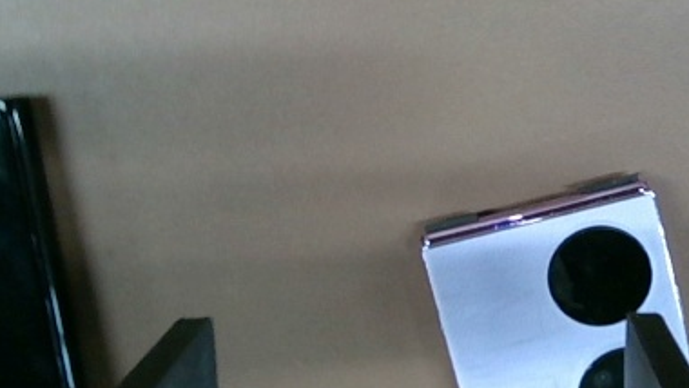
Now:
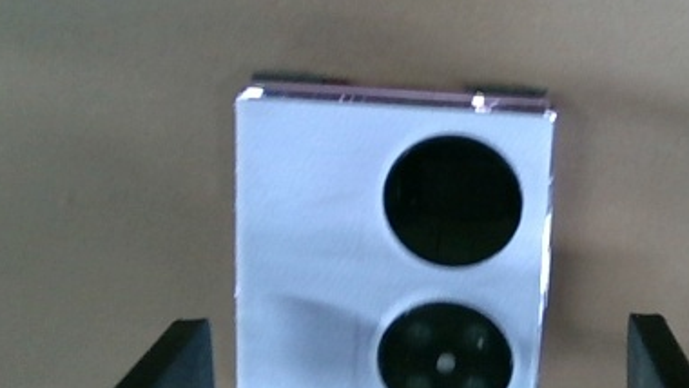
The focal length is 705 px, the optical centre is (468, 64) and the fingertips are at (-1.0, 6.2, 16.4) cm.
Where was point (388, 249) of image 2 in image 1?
[563, 324]
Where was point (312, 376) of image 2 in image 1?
out of view
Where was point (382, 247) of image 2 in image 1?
[558, 324]
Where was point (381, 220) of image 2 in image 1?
[552, 305]
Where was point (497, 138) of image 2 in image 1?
[618, 220]
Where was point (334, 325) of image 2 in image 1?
out of view
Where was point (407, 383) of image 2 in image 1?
out of view
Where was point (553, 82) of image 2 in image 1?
[639, 164]
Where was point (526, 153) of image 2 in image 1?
[641, 224]
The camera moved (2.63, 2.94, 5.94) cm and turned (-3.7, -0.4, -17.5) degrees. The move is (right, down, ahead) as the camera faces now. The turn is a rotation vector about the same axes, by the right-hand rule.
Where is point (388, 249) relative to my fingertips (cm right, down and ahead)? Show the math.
Match in image 1: (563, 324)
Lens distortion: small
Without the rotation = (563, 324) rotated by (3.7, 0.4, 17.5) degrees = (492, 291)
Parallax in x = 492 - 388 = 104 px
Pixels from centre = 492 - 468 = 24 px
Depth = (focal length * move right - pixels from centre * move ahead) / parallax = (705 * 2.63 - 24 * 5.94) / 104 = (1854.15 - 142.56) / 104 = 1711.59 / 104 = 16.5 cm
Right of the camera = (x - centre x) * depth / focal length = (388 - 468) * 16.5 / 705 = -1.9 cm
Down from the camera = (y - centre y) * depth / focal length = (249 - 64) * 16.5 / 705 = 4.3 cm
From the fingertips = (right, down, depth) - fingertips = (-1.9, 4.3, 16.5) - (-1.0, 6.2, 16.4) = (-0.9, -1.9, 0.1) cm
Would the fingertips close on that exact spot? no
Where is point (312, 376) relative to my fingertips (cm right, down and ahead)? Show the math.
Match in image 1: out of view, so can't triangulate
Estimated depth ≈ 17.1 cm
Right of the camera = (x - centre x) * depth / focal length = (312 - 468) * 17.1 / 705 = -3.8 cm
Down from the camera = (y - centre y) * depth / focal length = (376 - 64) * 17.1 / 705 = 7.6 cm
From the fingertips = (right, down, depth) - fingertips = (-3.8, 7.6, 17.1) - (-1.0, 6.2, 16.4) = (-2.8, 1.4, 0.7) cm
Would the fingertips close on that exact spot? maybe
